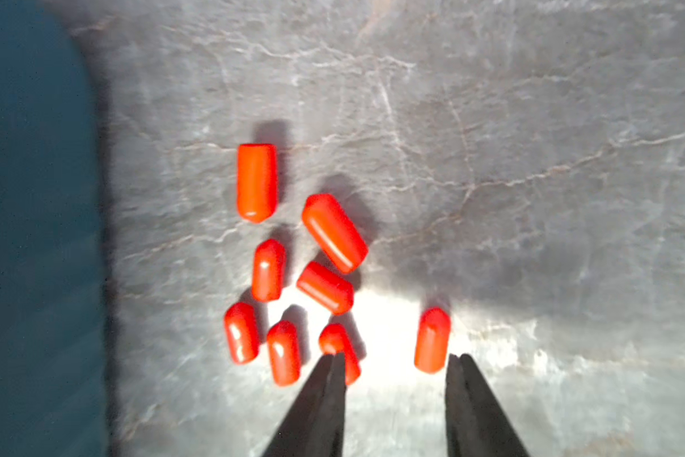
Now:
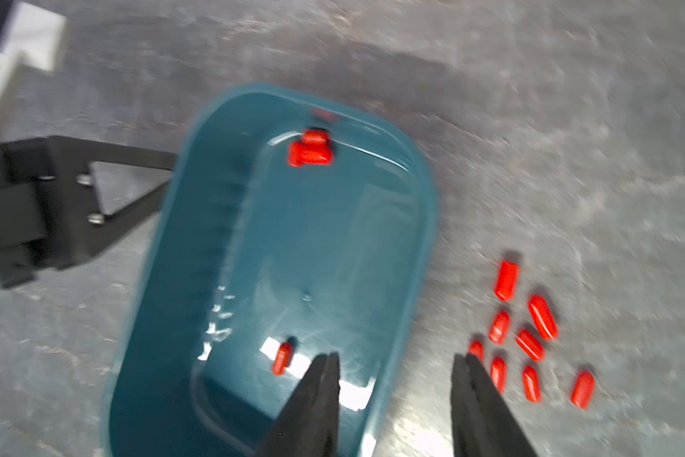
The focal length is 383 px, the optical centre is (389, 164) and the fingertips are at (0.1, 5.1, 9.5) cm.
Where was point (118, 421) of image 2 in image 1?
out of view
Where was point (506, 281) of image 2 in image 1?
[254, 183]
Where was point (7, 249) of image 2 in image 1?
out of view
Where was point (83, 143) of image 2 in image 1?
out of view
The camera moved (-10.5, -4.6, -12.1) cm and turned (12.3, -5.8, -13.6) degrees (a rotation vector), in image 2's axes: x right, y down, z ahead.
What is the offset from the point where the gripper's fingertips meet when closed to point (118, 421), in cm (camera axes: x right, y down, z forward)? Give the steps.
In image 1: out of view, so can't triangulate
Estimated depth ≈ 23.6 cm
Right of the camera ≈ -16.8 cm
Down from the camera ≈ 14.9 cm
From the fingertips = (right, down, depth) − fingertips = (-16.8, 14.9, 23.6) − (0.1, 5.1, 9.5) = (-16.9, 9.8, 14.1) cm
Is that point where the fingertips would close? no
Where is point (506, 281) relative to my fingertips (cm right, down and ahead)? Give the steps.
In image 1: (254, 183)
Lens distortion: small
Without the rotation = (254, 183) rotated by (-12.3, 5.8, 13.6) degrees = (283, 237)
Parallax in x = 283 − 506 = -223 px
Pixels from centre = 283 − 389 = -106 px
Depth = (focal length × move right − pixels from centre × move ahead) ÷ parallax = (383 × (-10.5) − (-106) × (-12.1)) ÷ (-223) = (-4021.5 − 1282.6) ÷ (-223) = -5304.1 ÷ (-223) = 23.8 cm
Right of the camera ≈ 7.3 cm
Down from the camera ≈ 6.8 cm
From the fingertips = (right, down, depth) − fingertips = (7.3, 6.8, 23.8) − (0.1, 5.1, 9.5) = (7.2, 1.7, 14.3) cm
Is that point where the fingertips would close? no
